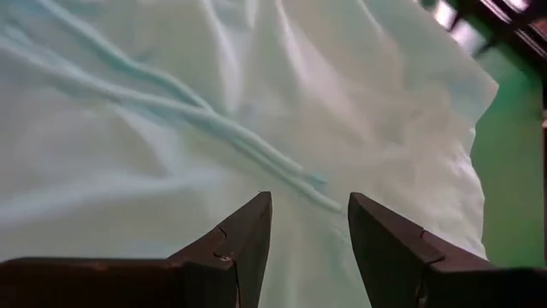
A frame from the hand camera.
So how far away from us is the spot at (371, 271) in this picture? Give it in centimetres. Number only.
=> 8.2
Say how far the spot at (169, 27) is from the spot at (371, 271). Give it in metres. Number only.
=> 0.200
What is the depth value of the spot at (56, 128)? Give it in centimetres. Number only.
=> 15.0
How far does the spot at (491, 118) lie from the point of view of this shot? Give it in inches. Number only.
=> 13.3
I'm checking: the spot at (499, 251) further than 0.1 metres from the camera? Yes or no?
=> Yes
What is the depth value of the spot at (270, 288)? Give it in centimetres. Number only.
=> 16.9
